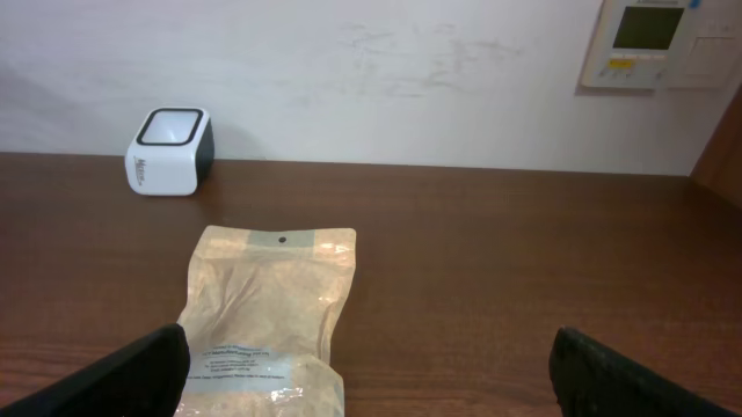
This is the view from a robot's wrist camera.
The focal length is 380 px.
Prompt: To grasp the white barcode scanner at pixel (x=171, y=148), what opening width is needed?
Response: About 116 mm across.

